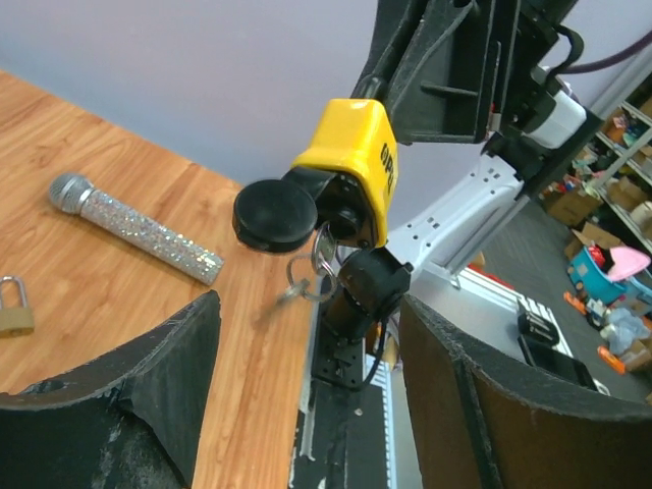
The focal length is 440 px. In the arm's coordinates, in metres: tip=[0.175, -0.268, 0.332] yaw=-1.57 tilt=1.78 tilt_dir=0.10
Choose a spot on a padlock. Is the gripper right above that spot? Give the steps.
Padlock: at (15, 325)
Going straight down, the gripper lands: below the image
Offset right in the image ≈ -0.168 m
Offset up in the image ≈ 0.175 m
Image right, in the arm's axes = (cos(yaw), sin(yaw)) = (cos(-1.57), sin(-1.57)) = (0.001, -1.000)
Image up, in the arm's axes = (-sin(yaw), cos(yaw)) = (1.000, 0.001)
Move = offset right × image right + offset up × image up = -0.168 × (0.001, -1.000) + 0.175 × (1.000, 0.001) = (0.175, 0.168) m
Goal = tip + move = (0.175, -0.268) + (0.175, 0.168) = (0.350, -0.100) m
Distance to move = √(0.175² + 0.168²) = 0.243 m
Lined up (within 0.02 m)? 0.243 ≥ 0.02, so no
